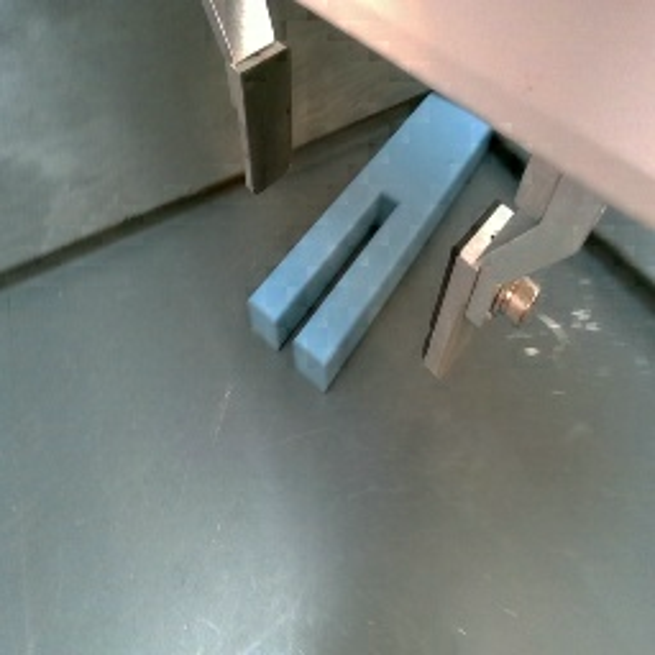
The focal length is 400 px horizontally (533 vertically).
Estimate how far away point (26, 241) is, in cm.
18.3
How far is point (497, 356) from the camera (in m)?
0.165
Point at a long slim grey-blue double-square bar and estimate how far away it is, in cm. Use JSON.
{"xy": [408, 188], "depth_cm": 19.1}
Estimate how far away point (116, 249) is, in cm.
19.7
